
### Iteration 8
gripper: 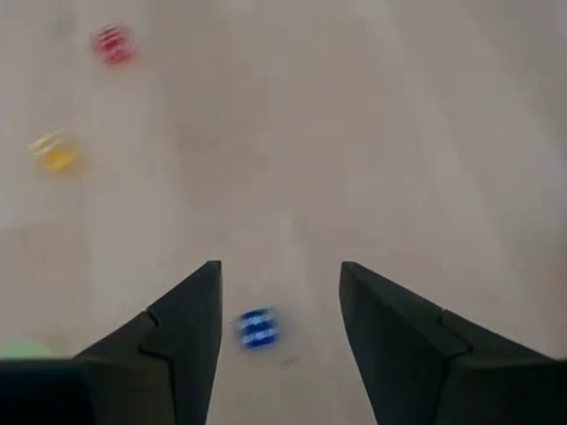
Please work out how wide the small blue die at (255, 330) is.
~1.5 cm

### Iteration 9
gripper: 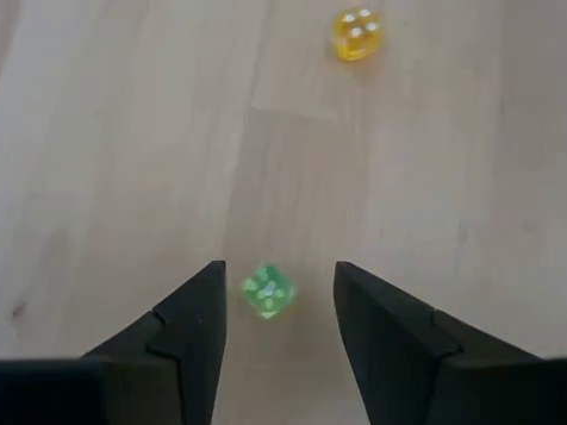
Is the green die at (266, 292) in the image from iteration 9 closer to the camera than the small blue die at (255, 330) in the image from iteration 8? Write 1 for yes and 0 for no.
1
